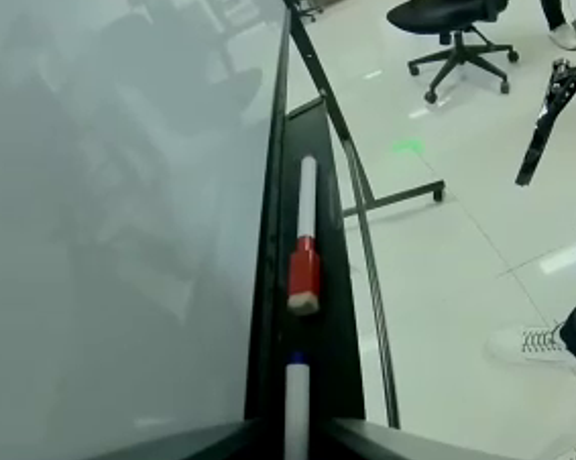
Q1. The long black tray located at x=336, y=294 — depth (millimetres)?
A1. approximately 141 mm

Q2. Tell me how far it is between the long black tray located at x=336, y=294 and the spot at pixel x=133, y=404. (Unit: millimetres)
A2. approximately 99 mm

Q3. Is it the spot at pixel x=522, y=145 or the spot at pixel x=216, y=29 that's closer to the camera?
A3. the spot at pixel x=216, y=29

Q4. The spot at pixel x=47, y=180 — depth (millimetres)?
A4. approximately 69 mm

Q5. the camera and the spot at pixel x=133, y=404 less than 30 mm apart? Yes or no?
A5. no

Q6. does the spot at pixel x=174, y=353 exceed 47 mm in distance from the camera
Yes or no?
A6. yes

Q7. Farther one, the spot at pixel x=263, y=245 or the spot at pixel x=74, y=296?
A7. the spot at pixel x=263, y=245

